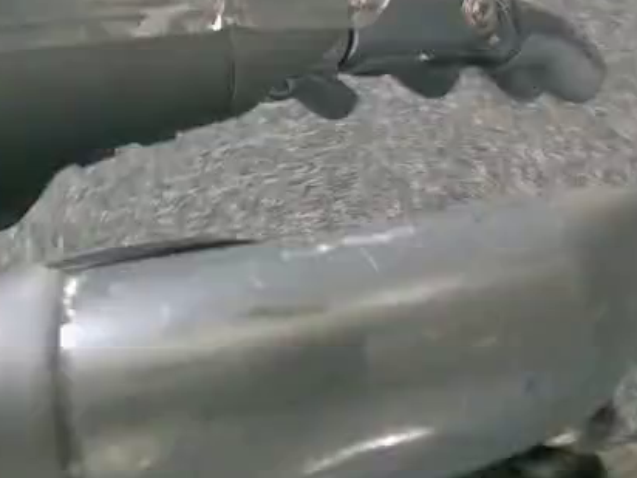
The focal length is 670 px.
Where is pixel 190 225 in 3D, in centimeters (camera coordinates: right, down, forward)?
(-12.1, -1.5, 68.7)

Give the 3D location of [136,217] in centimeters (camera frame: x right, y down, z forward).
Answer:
(-17.9, -2.3, 72.1)

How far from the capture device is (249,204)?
2.156 ft

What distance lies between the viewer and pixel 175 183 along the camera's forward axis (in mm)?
697

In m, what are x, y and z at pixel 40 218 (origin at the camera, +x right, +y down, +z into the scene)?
(-0.294, -0.024, 0.785)

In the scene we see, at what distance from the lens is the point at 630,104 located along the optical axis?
1.579 ft

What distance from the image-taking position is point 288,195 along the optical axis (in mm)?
637

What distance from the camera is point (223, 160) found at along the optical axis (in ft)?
2.199

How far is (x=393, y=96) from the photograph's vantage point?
0.582 metres

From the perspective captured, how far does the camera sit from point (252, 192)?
0.656 metres

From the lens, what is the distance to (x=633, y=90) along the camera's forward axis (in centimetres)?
48.0

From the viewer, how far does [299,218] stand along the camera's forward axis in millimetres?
631
